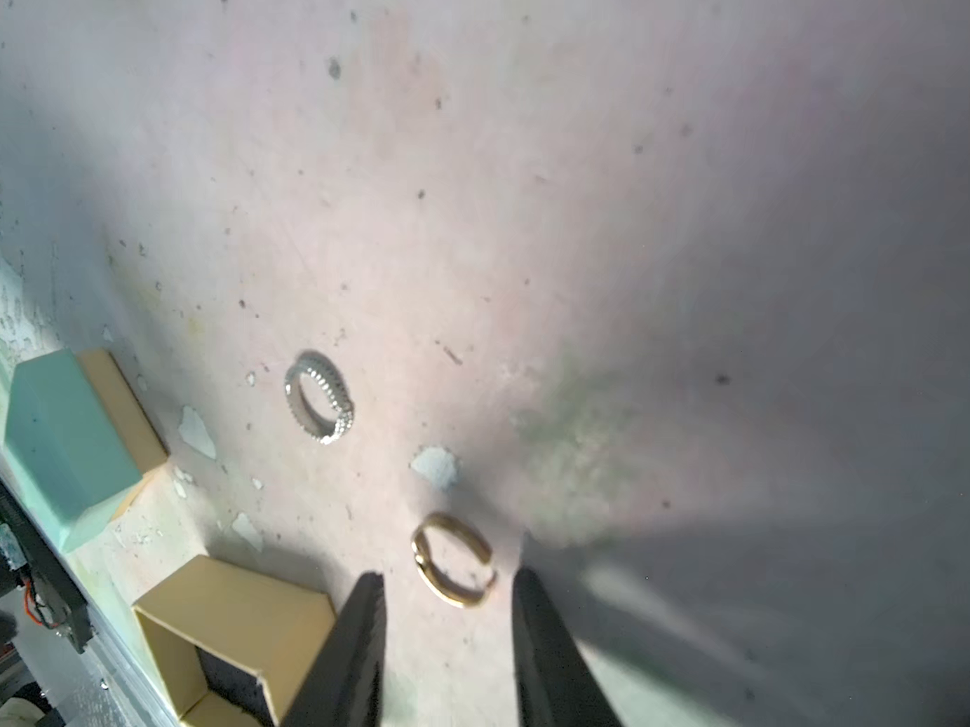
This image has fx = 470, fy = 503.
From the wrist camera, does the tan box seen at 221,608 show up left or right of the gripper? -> Hmm, left.
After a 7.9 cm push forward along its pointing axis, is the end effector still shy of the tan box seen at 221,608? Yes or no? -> no
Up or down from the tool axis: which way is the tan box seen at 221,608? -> Move the gripper down.
